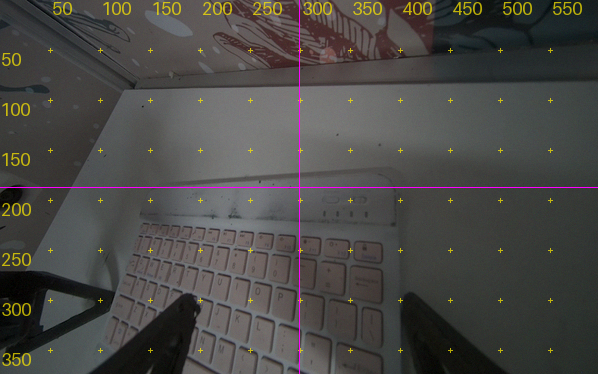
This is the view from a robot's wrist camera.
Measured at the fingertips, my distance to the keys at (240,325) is 0.05 m.
